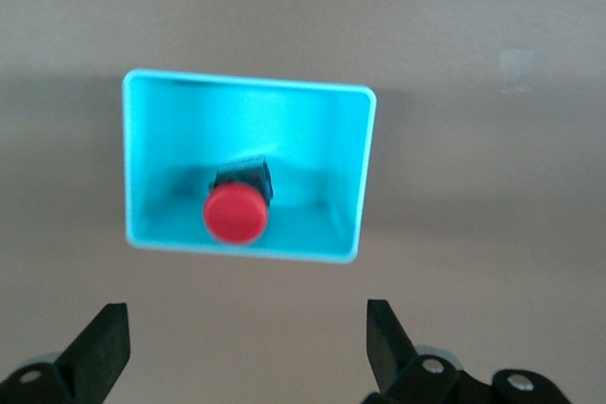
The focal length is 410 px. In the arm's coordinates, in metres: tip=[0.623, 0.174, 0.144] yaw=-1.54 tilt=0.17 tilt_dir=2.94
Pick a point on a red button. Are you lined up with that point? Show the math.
Red button: pixel (235, 213)
Going straight down, the gripper lands at: (262, 233)
Offset right in the picture ≈ -0.016 m
Offset up in the picture ≈ 0.013 m
Picture right, in the arm's axes = (cos(yaw), sin(yaw)) = (cos(-1.54), sin(-1.54)) = (0.031, -1.000)
Picture up, in the arm's axes = (-sin(yaw), cos(yaw)) = (1.000, 0.031)
Move = offset right × picture right + offset up × picture up = -0.016 × (0.031, -1.000) + 0.013 × (1.000, 0.031) = (0.013, 0.016) m
Target = tip + move = (0.623, 0.174) + (0.013, 0.016) = (0.636, 0.190) m
Length of the move = √(0.013² + 0.016²) = 0.021 m
Lined up (within 0.02 m)? 0.021 ≥ 0.02, so no
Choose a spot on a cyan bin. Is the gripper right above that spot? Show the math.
Cyan bin: pixel (350, 165)
Going straight down, the gripper lands at: (262, 233)
Offset right in the picture ≈ 0.055 m
Offset up in the picture ≈ 0.031 m
Picture right, in the arm's axes = (cos(yaw), sin(yaw)) = (cos(-1.54), sin(-1.54)) = (0.031, -1.000)
Picture up, in the arm's axes = (-sin(yaw), cos(yaw)) = (1.000, 0.031)
Move = offset right × picture right + offset up × picture up = 0.055 × (0.031, -1.000) + 0.031 × (1.000, 0.031) = (0.033, -0.054) m
Target = tip + move = (0.623, 0.174) + (0.033, -0.054) = (0.656, 0.120) m
Length of the move = √(0.033² + (-0.054)²) = 0.063 m
Lined up (within 0.02 m)? 0.063 ≥ 0.02, so no
